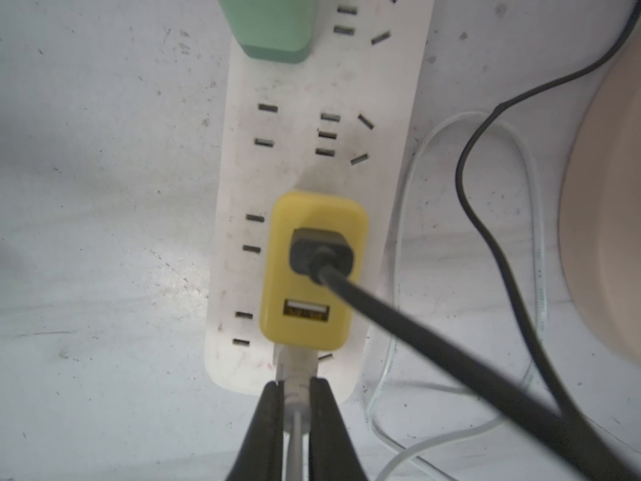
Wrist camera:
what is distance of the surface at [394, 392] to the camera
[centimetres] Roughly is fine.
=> That's 17cm.
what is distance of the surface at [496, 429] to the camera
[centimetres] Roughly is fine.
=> That's 18cm.
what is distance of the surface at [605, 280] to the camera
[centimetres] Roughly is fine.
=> That's 14cm.
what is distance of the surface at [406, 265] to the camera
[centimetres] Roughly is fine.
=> That's 16cm.
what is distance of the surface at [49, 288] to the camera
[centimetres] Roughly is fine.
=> That's 15cm.
